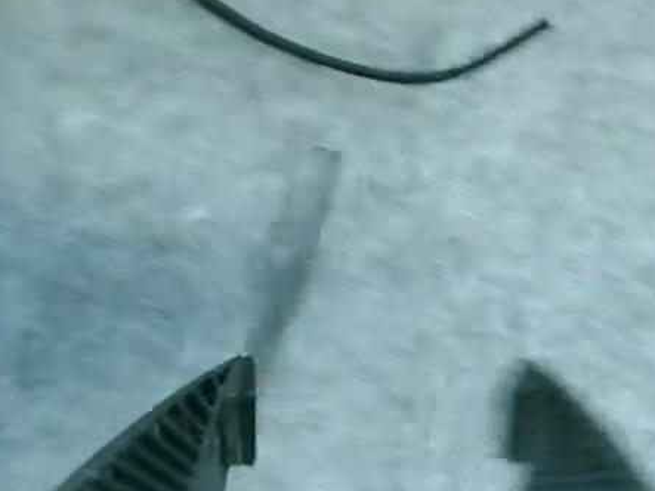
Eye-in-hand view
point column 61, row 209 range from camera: 0.195 metres
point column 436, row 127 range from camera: 0.219 metres
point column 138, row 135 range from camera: 0.203 metres
